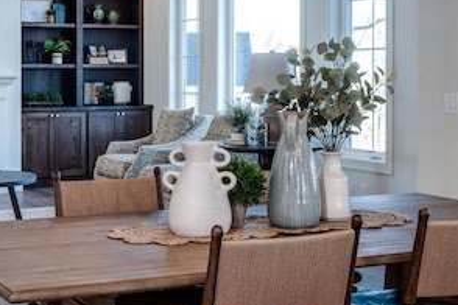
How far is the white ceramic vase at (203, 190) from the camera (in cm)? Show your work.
Edges: (197, 140), (197, 239)
Physical size: about 28.8 cm
Size in the image = 239 - 140 = 99 px
Focal length: about 890 px
Depth = focal length * physical size / size in the image = 890 * 28.8 / 99 = 258.9 cm
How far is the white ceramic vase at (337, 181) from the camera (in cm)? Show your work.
Edges: (333, 151), (337, 221)
Physical size: about 23.0 cm
Size in the image = sqrt((337 - 333)^2 + (221 - 151)^2) = 70 px
Depth = focal length * physical size / size in the image = 890 * 23.0 / 70 = 292.4 cm
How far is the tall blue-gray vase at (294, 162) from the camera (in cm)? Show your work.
Edges: (294, 110), (294, 229)
Physical size: about 35.8 cm
Size in the image = 229 - 110 = 119 px
Depth = focal length * physical size / size in the image = 890 * 35.8 / 119 = 267.7 cm
